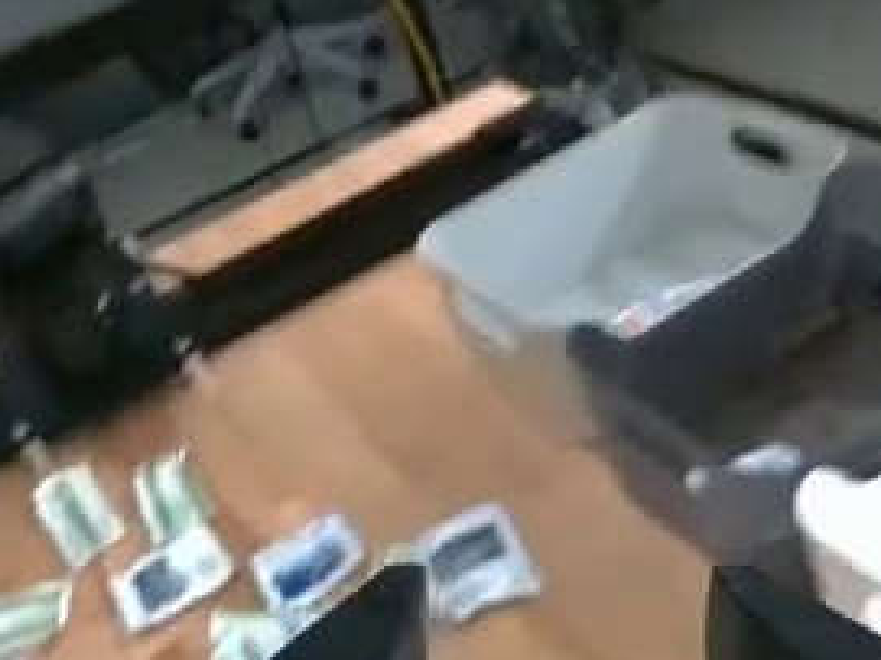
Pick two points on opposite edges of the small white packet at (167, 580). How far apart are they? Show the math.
Physical span ≈ 5.8 cm
Opposite edges: (117, 611), (223, 546)
Span in the image = √((223 − 117)² + (611 − 546)²) = 124 px
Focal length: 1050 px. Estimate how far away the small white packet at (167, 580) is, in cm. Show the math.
Distance = focal length × physical span ÷ span in the image = 1050 × 5.8 ÷ 124 = 49.1 cm
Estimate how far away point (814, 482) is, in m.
0.353
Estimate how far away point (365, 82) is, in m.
3.355
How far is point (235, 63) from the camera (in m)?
3.559
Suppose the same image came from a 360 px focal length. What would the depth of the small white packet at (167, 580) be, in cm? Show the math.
Distance = focal length × physical span ÷ span in the image = 360 × 5.8 ÷ 124 = 16.8 cm
